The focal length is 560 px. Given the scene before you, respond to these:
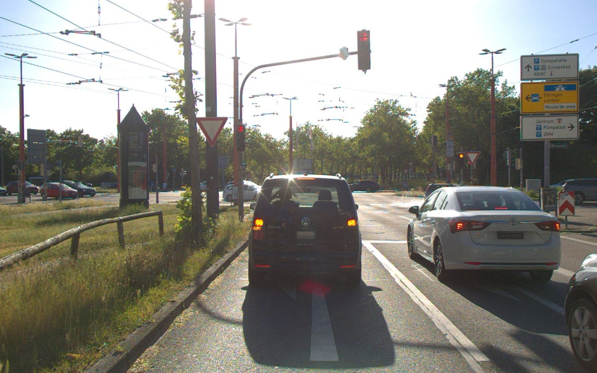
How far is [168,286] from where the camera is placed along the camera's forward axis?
24.8ft

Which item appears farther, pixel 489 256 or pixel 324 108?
pixel 324 108

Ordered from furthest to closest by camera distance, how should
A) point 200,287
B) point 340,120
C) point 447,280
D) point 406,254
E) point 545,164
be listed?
point 545,164, point 340,120, point 406,254, point 447,280, point 200,287

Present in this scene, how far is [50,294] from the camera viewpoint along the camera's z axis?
5225 millimetres

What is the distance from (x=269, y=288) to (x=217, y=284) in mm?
807

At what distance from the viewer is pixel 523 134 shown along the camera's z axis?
879 inches

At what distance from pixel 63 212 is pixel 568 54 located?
23027 mm

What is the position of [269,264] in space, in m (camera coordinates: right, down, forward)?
(-0.41, 1.06, 8.02)

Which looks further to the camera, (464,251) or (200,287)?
(464,251)

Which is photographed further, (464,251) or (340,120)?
(340,120)

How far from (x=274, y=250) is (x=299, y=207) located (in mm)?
1917

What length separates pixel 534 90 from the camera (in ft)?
72.8

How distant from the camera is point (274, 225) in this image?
26.3 feet

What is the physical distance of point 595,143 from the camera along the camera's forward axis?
71621mm

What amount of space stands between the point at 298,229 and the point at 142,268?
2.34 meters

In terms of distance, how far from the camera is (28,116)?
167 feet

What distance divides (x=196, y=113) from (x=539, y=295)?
8.01m

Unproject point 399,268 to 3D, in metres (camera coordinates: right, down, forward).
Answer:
(1.83, 1.41, 10.12)

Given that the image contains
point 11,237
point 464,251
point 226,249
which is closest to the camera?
point 464,251

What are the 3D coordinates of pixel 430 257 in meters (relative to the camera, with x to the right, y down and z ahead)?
(2.36, 1.20, 9.95)

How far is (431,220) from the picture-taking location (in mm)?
9757

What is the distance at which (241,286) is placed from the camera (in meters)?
8.35

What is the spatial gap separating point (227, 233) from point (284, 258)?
18.7 ft
